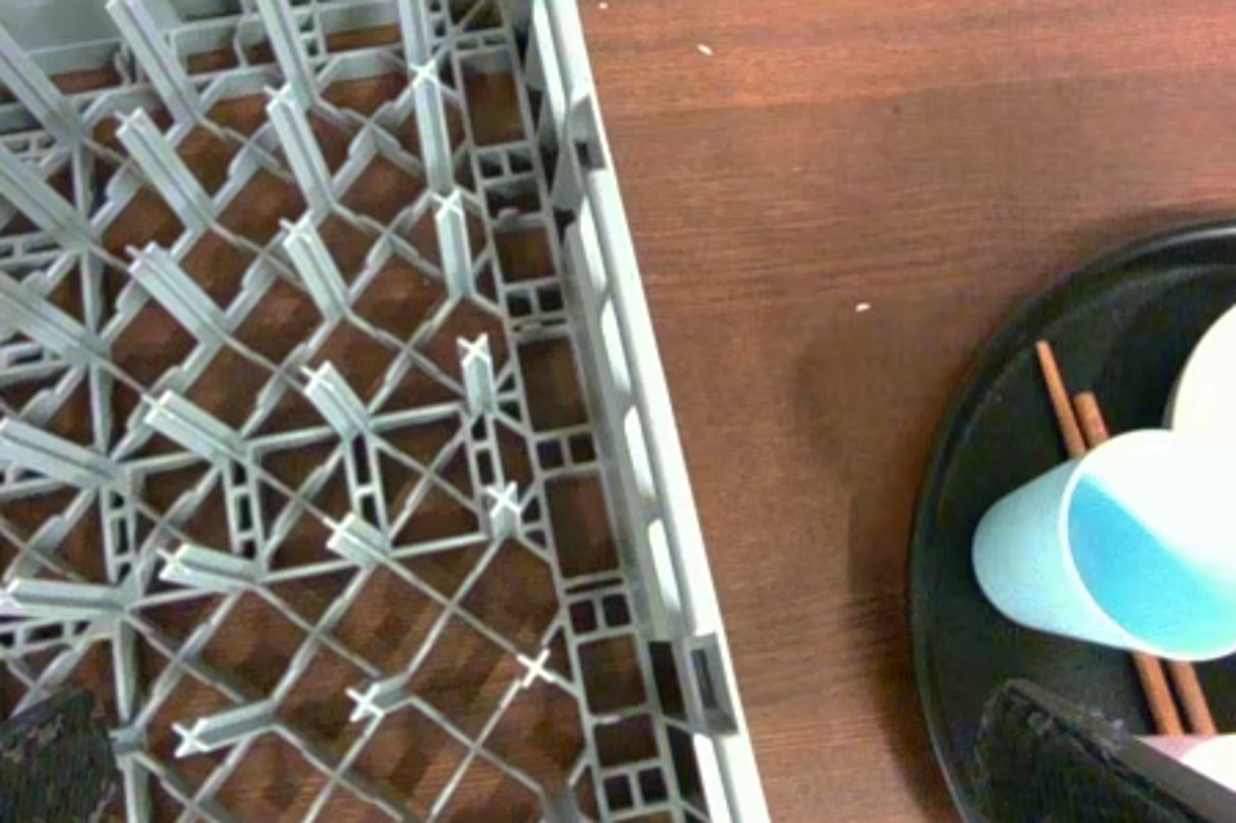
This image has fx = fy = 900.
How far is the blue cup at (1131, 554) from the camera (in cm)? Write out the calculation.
True size: about 7.9 cm
Endpoints: (1110, 646), (1160, 431)
Size in pixels = sqrt((1160 - 1110)^2 + (646 - 431)^2) = 221 px
Distance from the camera = focal length * true size / size in pixels = 900 * 7.9 / 221 = 32.2 cm
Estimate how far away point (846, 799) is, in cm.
35.9
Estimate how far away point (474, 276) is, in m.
0.387
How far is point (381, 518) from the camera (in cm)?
36.4
